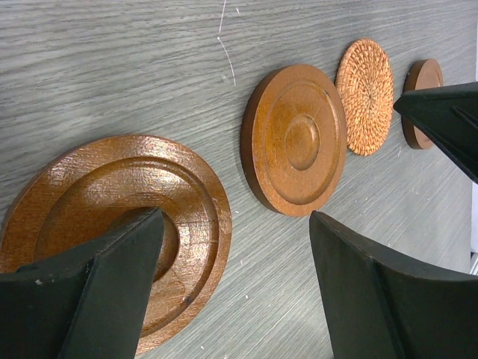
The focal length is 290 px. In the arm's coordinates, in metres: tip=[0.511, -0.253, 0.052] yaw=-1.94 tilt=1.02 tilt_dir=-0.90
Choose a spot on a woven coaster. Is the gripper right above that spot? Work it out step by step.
Woven coaster: pixel (364, 82)
Where the gripper would land: (211, 208)
Offset right in the image ≈ 0.166 m
Offset up in the image ≈ 0.101 m
Image right, in the arm's axes = (cos(yaw), sin(yaw)) = (cos(-1.94), sin(-1.94)) = (-0.361, -0.933)
Image up, in the arm's axes = (-sin(yaw), cos(yaw)) = (0.933, -0.361)
Move = offset right × image right + offset up × image up = 0.166 × (-0.361, -0.933) + 0.101 × (0.933, -0.361) = (0.034, -0.191) m
Target = tip + move = (0.511, -0.253) + (0.034, -0.191) = (0.545, -0.444) m
Distance to move = √(0.034² + (-0.191)²) = 0.194 m
Lined up (within 0.02 m)? 0.194 ≥ 0.02, so no
